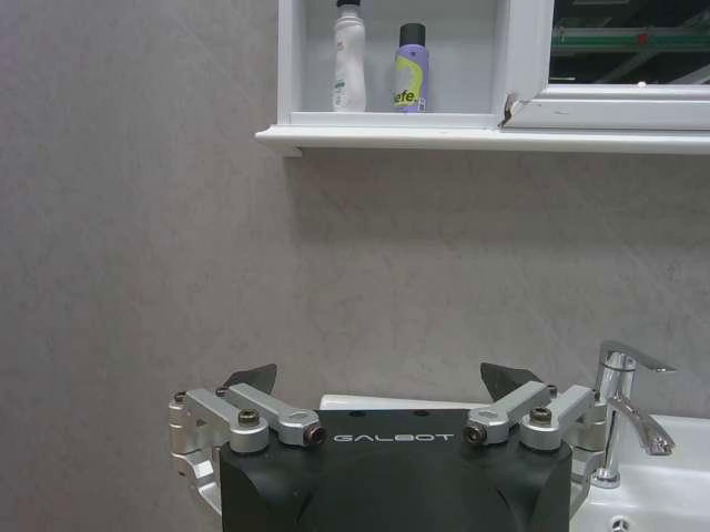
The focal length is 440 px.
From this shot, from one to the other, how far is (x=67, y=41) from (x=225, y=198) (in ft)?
1.095

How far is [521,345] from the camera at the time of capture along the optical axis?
0.633 metres

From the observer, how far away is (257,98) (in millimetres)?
631

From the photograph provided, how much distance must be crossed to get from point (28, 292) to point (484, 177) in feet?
2.403

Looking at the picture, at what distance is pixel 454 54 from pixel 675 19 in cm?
26.3

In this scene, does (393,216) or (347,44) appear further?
(393,216)

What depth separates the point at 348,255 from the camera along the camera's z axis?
0.644 meters

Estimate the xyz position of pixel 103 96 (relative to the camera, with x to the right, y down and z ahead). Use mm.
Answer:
(-379, -264, 652)

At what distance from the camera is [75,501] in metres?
0.743

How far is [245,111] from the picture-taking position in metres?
0.635

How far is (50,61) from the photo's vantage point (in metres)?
0.653

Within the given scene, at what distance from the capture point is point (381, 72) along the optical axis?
0.627 meters

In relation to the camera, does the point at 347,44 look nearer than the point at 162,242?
Yes

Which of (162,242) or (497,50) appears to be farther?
(162,242)

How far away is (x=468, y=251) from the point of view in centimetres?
62.4

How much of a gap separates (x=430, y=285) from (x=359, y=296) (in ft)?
0.345

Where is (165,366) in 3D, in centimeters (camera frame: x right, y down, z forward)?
(-30.4, 15.1, 69.5)

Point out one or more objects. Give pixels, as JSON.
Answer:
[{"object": "tap", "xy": [621, 410]}]
